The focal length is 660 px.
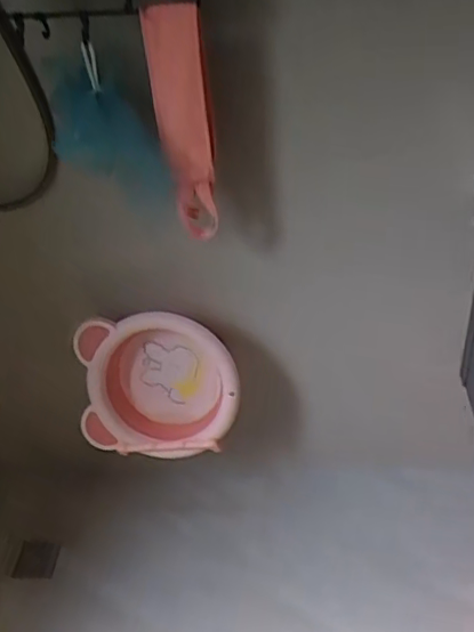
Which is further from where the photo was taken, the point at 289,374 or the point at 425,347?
the point at 289,374

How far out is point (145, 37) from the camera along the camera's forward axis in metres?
0.98

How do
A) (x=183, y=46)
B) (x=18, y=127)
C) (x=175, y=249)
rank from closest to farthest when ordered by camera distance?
(x=183, y=46) < (x=18, y=127) < (x=175, y=249)

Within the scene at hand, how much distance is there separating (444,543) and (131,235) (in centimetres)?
97.3

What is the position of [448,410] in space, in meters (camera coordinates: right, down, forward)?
(0.487, 0.217, 1.518)

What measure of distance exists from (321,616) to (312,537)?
183 mm

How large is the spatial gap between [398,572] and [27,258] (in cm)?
104.0

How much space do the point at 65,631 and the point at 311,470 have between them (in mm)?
667

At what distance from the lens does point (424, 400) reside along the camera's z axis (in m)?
1.51

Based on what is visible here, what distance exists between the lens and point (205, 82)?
1011mm

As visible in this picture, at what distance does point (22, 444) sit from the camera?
1.53m

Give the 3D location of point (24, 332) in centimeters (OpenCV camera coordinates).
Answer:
(-46.1, 3.7, 144.7)

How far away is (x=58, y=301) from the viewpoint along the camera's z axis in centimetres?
142.2

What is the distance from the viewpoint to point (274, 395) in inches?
62.28

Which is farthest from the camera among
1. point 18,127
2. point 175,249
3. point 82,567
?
point 82,567

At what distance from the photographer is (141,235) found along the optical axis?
1.31 meters

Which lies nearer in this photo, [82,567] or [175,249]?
[175,249]

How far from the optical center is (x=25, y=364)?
4.861 feet

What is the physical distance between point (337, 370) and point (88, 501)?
66.6 cm

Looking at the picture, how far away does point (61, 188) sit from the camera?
1.24 meters

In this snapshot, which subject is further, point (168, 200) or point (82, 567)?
point (82, 567)

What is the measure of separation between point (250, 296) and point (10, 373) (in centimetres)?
56.1

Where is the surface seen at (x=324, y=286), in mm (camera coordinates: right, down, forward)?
(178, -58, 1347)
